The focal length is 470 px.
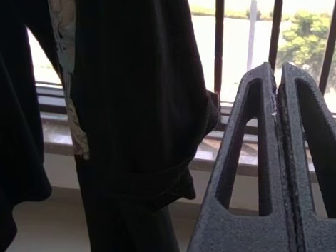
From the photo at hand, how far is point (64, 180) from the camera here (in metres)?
1.365

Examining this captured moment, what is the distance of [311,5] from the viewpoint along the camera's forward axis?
966mm

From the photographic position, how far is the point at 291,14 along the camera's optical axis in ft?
3.251

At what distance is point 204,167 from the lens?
119.6 centimetres

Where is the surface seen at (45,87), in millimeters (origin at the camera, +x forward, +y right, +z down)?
(1298, -321, -106)

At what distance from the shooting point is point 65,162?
129.7 centimetres

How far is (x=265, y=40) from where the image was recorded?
41.53 inches

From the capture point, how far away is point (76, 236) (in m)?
1.360

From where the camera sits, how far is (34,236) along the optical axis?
4.492 feet

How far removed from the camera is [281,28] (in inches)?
40.30
